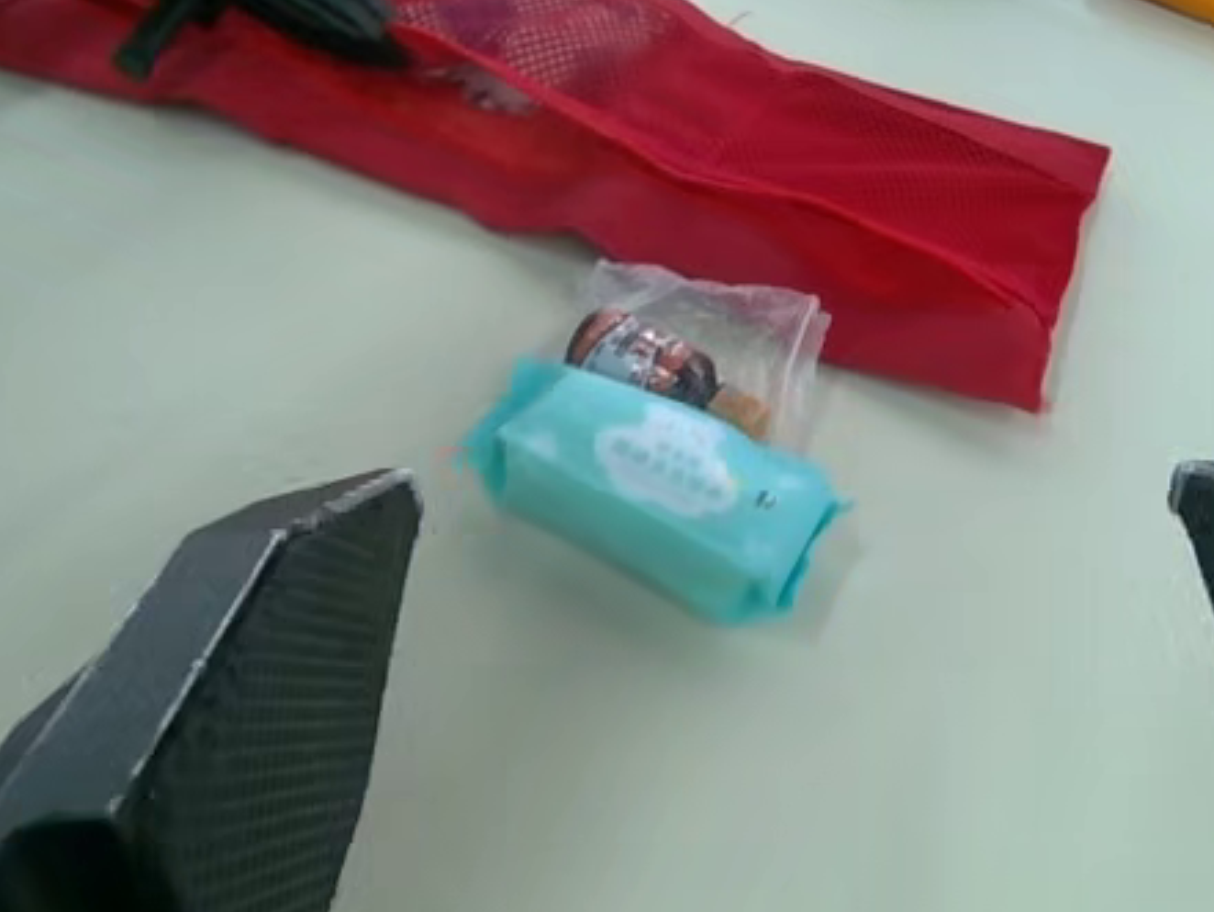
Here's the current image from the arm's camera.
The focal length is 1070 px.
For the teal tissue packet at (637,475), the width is 0.046 m.
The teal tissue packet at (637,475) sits 0.277 m from the camera.
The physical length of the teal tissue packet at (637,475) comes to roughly 0.094 m.
